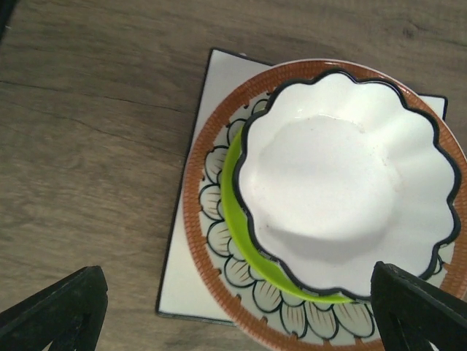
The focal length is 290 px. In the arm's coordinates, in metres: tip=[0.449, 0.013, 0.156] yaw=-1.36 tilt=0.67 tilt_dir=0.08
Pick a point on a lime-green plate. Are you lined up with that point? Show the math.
Lime-green plate: at (270, 270)
Where the gripper would land if lowered vertically: (224, 263)
Error right in the picture ≈ 0.029 m
Error up in the picture ≈ -0.005 m
Picture right, in the arm's axes = (cos(yaw), sin(yaw)) = (cos(-1.36), sin(-1.36)) = (0.209, -0.978)
Picture up, in the arm's axes = (-sin(yaw), cos(yaw)) = (0.978, 0.209)
Move = error right · picture right + error up · picture up = 0.029 · (0.209, -0.978) + (-0.005) · (0.978, 0.209) = (0.001, -0.029) m
Target = tip + move = (0.449, 0.013) + (0.001, -0.029) = (0.450, -0.016) m
Distance to move = √(0.001² + (-0.029)²) = 0.029 m
Lined up (within 0.02 m)? 0.029 ≥ 0.02, so no
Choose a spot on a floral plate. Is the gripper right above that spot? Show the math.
Floral plate: at (286, 322)
Where the gripper would land if lowered vertically: (224, 263)
Error right in the picture ≈ 0.040 m
Error up in the picture ≈ -0.037 m
Picture right, in the arm's axes = (cos(yaw), sin(yaw)) = (cos(-1.36), sin(-1.36)) = (0.209, -0.978)
Picture up, in the arm's axes = (-sin(yaw), cos(yaw)) = (0.978, 0.209)
Move = error right · picture right + error up · picture up = 0.040 · (0.209, -0.978) + (-0.037) · (0.978, 0.209) = (-0.028, -0.047) m
Target = tip + move = (0.449, 0.013) + (-0.028, -0.047) = (0.421, -0.034) m
Distance to move = √((-0.028)² + (-0.047)²) = 0.055 m
Lined up (within 0.02 m)? 0.055 ≥ 0.02, so no
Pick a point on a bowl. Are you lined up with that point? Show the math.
Bowl: at (346, 180)
Where the gripper would land if lowered vertically: (224, 263)
Error right in the picture ≈ 0.089 m
Error up in the picture ≈ 0.056 m
Picture right, in the arm's axes = (cos(yaw), sin(yaw)) = (cos(-1.36), sin(-1.36)) = (0.209, -0.978)
Picture up, in the arm's axes = (-sin(yaw), cos(yaw)) = (0.978, 0.209)
Move = error right · picture right + error up · picture up = 0.089 · (0.209, -0.978) + 0.056 · (0.978, 0.209) = (0.073, -0.075) m
Target = tip + move = (0.449, 0.013) + (0.073, -0.075) = (0.522, -0.062) m
Distance to move = √(0.073² + (-0.075)²) = 0.105 m
Lined up (within 0.02 m)? 0.105 ≥ 0.02, so no
